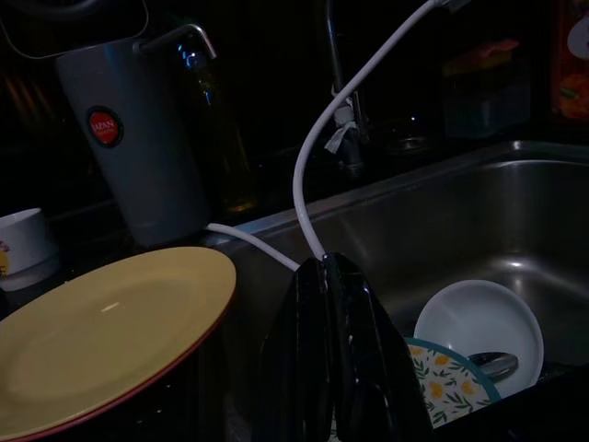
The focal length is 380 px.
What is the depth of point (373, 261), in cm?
59.3
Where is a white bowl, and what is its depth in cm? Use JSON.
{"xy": [473, 317], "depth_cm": 51.1}
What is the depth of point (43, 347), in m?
0.310
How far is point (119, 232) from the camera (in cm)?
58.7
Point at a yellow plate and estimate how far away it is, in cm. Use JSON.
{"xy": [90, 343], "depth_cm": 30.2}
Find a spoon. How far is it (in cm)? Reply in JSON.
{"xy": [498, 366], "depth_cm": 45.1}
